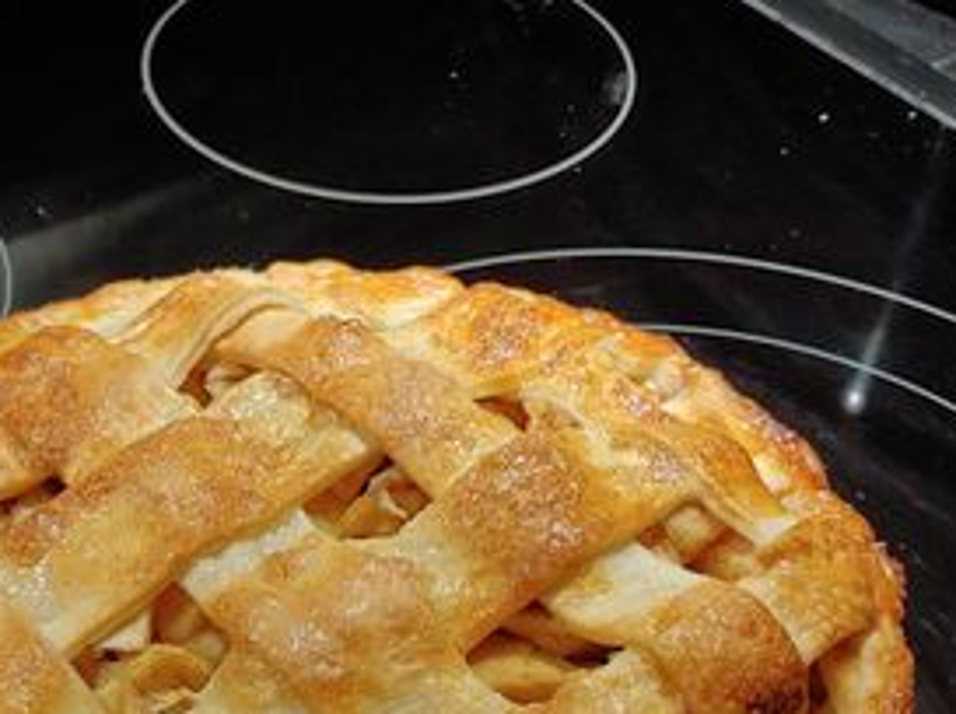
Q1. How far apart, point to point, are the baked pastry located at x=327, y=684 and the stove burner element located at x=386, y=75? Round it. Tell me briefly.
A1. Around 38 centimeters, point to point.

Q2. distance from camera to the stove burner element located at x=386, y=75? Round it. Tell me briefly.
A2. Approximately 90 centimeters.

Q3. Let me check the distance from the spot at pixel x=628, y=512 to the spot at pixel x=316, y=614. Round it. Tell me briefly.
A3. My estimate is 7 centimeters.

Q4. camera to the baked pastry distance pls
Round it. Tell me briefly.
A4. Around 57 centimeters.

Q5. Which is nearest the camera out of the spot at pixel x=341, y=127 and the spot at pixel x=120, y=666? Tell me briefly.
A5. That would be the spot at pixel x=120, y=666.

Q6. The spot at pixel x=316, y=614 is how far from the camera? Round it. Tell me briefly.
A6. The depth is 58 centimeters.

